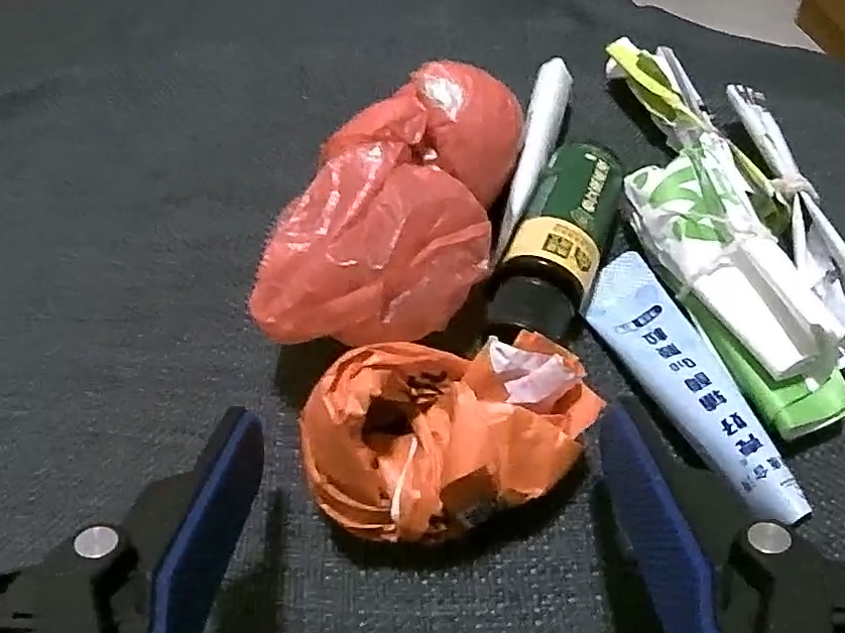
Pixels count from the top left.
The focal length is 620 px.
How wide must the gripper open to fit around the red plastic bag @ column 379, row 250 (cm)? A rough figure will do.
roughly 5 cm
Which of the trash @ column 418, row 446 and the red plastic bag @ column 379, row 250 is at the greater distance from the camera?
Probably the red plastic bag.
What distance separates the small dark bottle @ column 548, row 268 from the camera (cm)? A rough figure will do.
The depth is 15 cm.
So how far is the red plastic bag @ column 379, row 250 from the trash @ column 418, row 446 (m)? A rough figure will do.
~0.04 m
